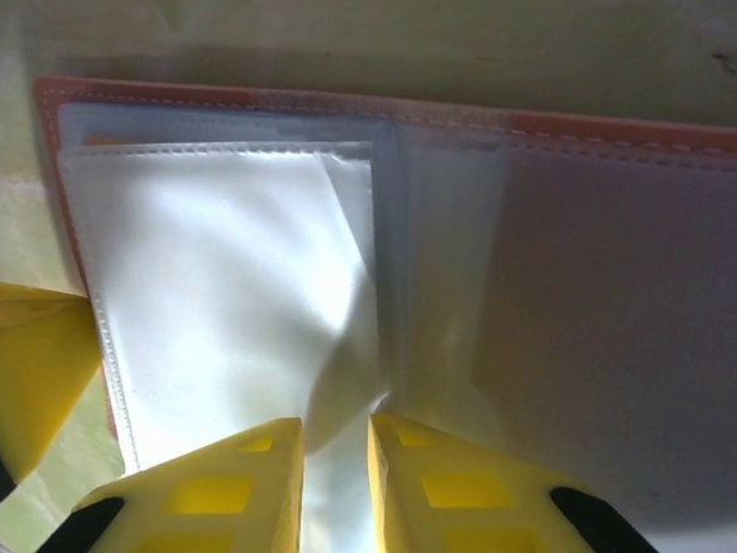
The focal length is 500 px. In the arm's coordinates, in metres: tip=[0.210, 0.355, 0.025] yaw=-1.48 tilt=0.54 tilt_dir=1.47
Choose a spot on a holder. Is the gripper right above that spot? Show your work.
Holder: pixel (582, 322)
Spot straight below the gripper: (357, 415)
Error right in the picture ~ 0.037 m
Error up in the picture ~ 0.028 m
Picture right, in the arm's axes = (cos(yaw), sin(yaw)) = (cos(-1.48), sin(-1.48)) = (0.091, -0.996)
Picture up, in the arm's axes = (-sin(yaw), cos(yaw)) = (0.996, 0.091)
Move = error right * picture right + error up * picture up = 0.037 * (0.091, -0.996) + 0.028 * (0.996, 0.091) = (0.031, -0.034) m
Target = tip + move = (0.210, 0.355) + (0.031, -0.034) = (0.241, 0.321) m
Distance to move = sqrt(0.031**2 + (-0.034)**2) = 0.046 m
Lined up (within 0.02 m)? 0.046 >= 0.02, so no
